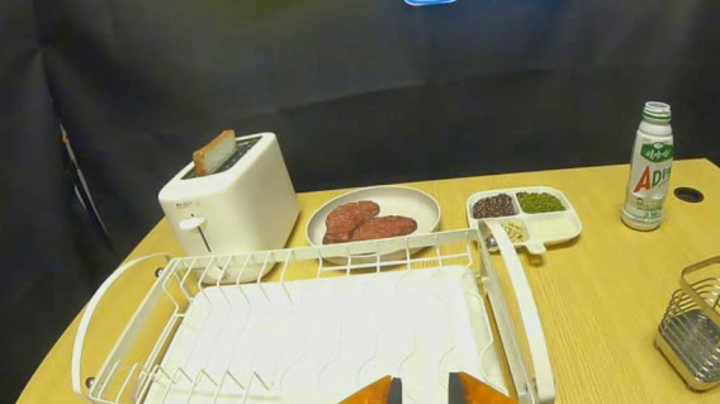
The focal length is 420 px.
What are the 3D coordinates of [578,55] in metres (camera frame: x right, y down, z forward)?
(0.438, -0.360, 0.726)

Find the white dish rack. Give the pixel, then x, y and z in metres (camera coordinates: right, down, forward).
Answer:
[312, 334], at (-0.059, 0.173, 0.452)

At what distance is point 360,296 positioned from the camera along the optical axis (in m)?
0.500

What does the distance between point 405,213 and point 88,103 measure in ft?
2.684

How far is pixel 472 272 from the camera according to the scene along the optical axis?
49.5cm

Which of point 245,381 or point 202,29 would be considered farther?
point 202,29

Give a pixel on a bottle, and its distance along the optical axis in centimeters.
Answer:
(649, 169), 45.3 centimeters

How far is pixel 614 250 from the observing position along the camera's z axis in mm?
482

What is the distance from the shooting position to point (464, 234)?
0.481 meters

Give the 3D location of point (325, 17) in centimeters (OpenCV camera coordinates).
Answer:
(-8.1, -41.1, 73.5)

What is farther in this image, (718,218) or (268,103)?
(268,103)

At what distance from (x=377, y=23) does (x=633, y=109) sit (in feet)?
1.949

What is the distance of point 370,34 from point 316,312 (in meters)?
0.588

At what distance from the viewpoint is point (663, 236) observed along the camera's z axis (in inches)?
18.82

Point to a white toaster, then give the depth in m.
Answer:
[227,203], 0.509 m

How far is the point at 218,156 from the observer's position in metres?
0.587

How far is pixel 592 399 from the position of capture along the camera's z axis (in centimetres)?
28.3

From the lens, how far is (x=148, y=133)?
0.857 m

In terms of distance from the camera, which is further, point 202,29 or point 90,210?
point 90,210

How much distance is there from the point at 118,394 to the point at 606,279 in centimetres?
62.4

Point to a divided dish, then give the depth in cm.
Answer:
[525,210], 58.6 cm

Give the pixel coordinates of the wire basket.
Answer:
[719,323]
